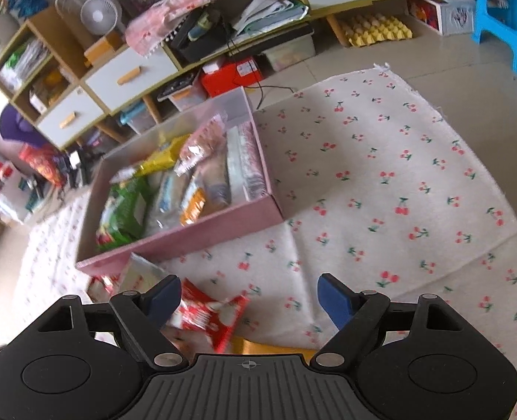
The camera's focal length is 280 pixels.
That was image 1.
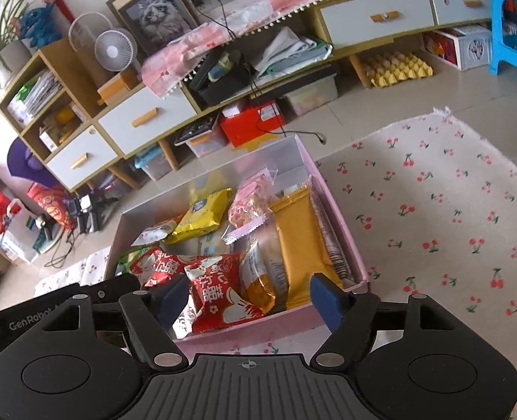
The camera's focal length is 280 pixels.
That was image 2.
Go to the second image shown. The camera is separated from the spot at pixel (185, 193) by 33 cm.
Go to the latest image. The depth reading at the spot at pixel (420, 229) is 21 cm.
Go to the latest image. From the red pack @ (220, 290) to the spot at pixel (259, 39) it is 97 cm.
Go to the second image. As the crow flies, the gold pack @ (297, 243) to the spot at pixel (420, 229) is 11 cm.
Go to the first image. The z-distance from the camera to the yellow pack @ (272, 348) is 19 cm.
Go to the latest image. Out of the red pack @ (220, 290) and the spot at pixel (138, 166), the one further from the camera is the spot at pixel (138, 166).
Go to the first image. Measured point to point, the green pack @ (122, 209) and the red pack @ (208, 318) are 17 cm apart.
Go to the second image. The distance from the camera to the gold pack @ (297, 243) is 21 cm.
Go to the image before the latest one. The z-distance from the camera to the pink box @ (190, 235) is 25 cm.
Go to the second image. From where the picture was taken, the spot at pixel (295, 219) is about 22 cm away.
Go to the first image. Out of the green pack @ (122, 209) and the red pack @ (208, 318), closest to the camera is the red pack.
